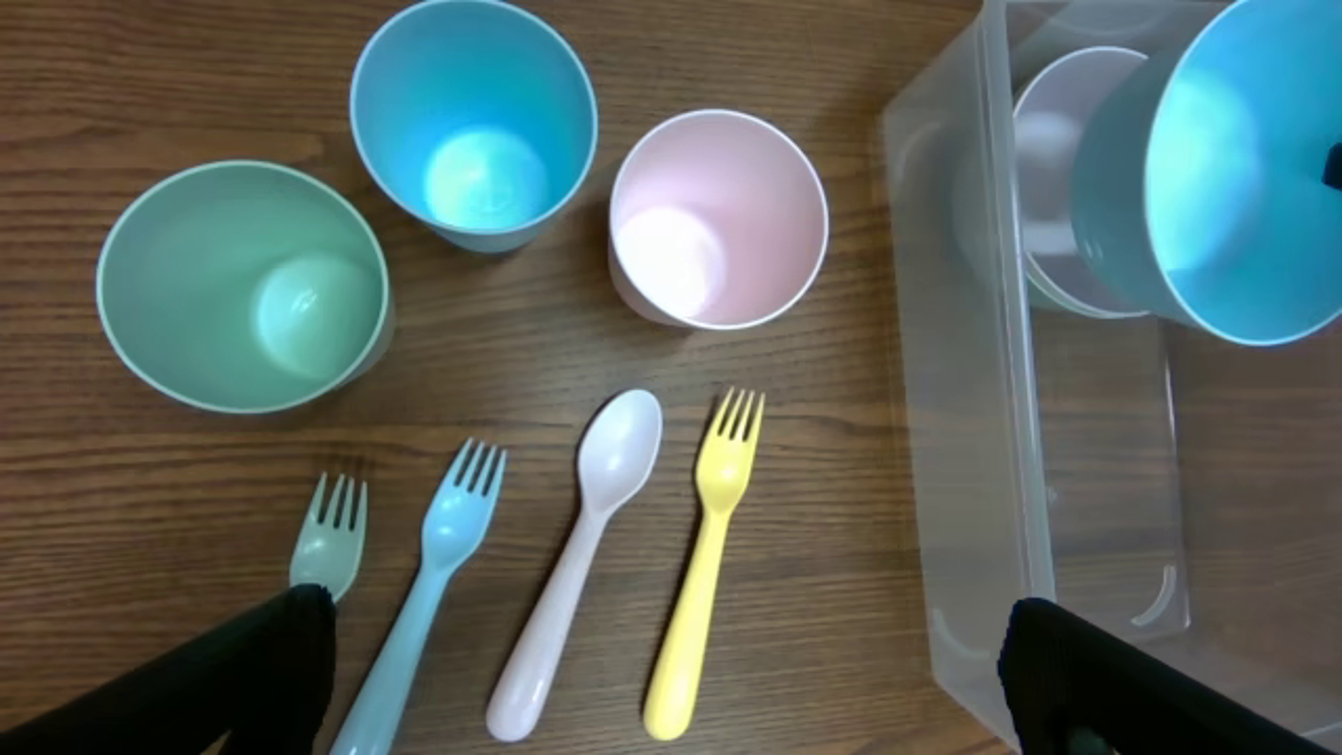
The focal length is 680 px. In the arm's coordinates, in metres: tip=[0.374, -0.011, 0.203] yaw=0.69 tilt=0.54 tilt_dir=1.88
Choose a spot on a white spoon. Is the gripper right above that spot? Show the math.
White spoon: at (621, 441)
Spot straight below the gripper: (565, 472)
Gap right in the image ≈ 0.023 m
Gap up in the image ≈ 0.014 m
Image right, in the arm's axes = (cos(yaw), sin(yaw)) = (cos(0.69), sin(0.69)) = (0.771, 0.637)
Image up, in the arm's axes = (-sin(yaw), cos(yaw)) = (-0.637, 0.771)
Move = gap right * image right + gap up * image up = 0.023 * (0.771, 0.637) + 0.014 * (-0.637, 0.771) = (0.009, 0.025) m
New position = tip + move = (0.374, -0.011) + (0.009, 0.025) = (0.383, 0.014) m
Distance to move = sqrt(0.009^2 + 0.025^2) = 0.027 m
Lined up (within 0.02 m)? 0.027 >= 0.02, so no
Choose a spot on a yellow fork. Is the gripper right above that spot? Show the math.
Yellow fork: at (734, 430)
Spot straight below the gripper: (565, 472)
Gap right in the image ≈ 0.078 m
Gap up in the image ≈ 0.019 m
Image right, in the arm's axes = (cos(yaw), sin(yaw)) = (cos(0.69), sin(0.69)) = (0.771, 0.637)
Image up, in the arm's axes = (-sin(yaw), cos(yaw)) = (-0.637, 0.771)
Move = gap right * image right + gap up * image up = 0.078 * (0.771, 0.637) + 0.019 * (-0.637, 0.771) = (0.048, 0.064) m
New position = tip + move = (0.374, -0.011) + (0.048, 0.064) = (0.422, 0.053) m
Distance to move = sqrt(0.048^2 + 0.064^2) = 0.080 m
Lined up (within 0.02 m)? 0.080 >= 0.02, so no
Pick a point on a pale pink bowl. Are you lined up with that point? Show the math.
Pale pink bowl: at (720, 212)
Spot straight below the gripper: (565, 472)
Gap right in the image ≈ 0.064 m
Gap up in the image ≈ 0.115 m
Image right, in the arm's axes = (cos(yaw), sin(yaw)) = (cos(0.69), sin(0.69)) = (0.771, 0.637)
Image up, in the arm's axes = (-sin(yaw), cos(yaw)) = (-0.637, 0.771)
Move = gap right * image right + gap up * image up = 0.064 * (0.771, 0.637) + 0.115 * (-0.637, 0.771) = (-0.024, 0.129) m
New position = tip + move = (0.374, -0.011) + (-0.024, 0.129) = (0.350, 0.118) m
Distance to move = sqrt((-0.024)^2 + 0.129^2) = 0.131 m
Lined up (within 0.02 m)? 0.131 >= 0.02, so no
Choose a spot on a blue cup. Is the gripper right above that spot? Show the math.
Blue cup: at (472, 97)
Spot straight below the gripper: (565, 472)
Gap right in the image ≈ -0.041 m
Gap up in the image ≈ 0.152 m
Image right, in the arm's axes = (cos(yaw), sin(yaw)) = (cos(0.69), sin(0.69)) = (0.771, 0.637)
Image up, in the arm's axes = (-sin(yaw), cos(yaw)) = (-0.637, 0.771)
Move = gap right * image right + gap up * image up = -0.041 * (0.771, 0.637) + 0.152 * (-0.637, 0.771) = (-0.128, 0.091) m
New position = tip + move = (0.374, -0.011) + (-0.128, 0.091) = (0.246, 0.080) m
Distance to move = sqrt((-0.128)^2 + 0.091^2) = 0.157 m
Lined up (within 0.02 m)? 0.157 >= 0.02, so no
